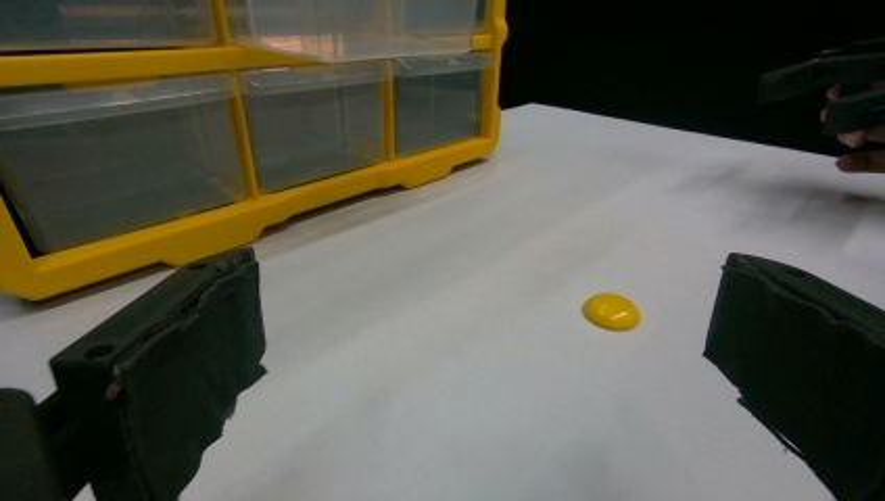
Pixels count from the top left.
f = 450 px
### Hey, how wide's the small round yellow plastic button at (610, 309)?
I'd say 2.9 cm.

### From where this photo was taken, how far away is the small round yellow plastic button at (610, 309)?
The small round yellow plastic button at (610, 309) sits about 24.0 cm away.

